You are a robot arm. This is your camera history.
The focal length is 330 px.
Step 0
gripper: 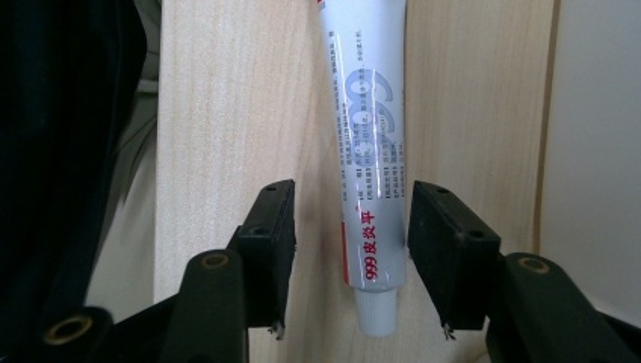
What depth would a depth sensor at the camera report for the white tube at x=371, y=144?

10.9 cm

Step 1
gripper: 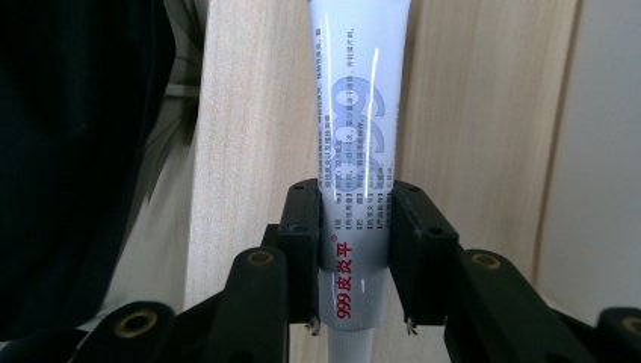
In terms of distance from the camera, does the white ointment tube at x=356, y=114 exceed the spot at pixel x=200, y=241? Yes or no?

no

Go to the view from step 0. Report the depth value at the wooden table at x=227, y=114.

12.4 cm

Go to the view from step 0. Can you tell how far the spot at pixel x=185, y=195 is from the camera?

12.6 cm

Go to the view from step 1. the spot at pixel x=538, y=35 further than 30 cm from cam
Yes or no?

no

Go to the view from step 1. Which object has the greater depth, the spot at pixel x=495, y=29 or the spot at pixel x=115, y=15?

the spot at pixel x=115, y=15

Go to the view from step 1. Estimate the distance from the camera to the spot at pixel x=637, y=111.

10.7 cm

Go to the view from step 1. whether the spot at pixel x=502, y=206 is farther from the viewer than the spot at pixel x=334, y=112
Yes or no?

yes

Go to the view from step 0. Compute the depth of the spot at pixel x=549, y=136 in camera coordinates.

12.6 cm

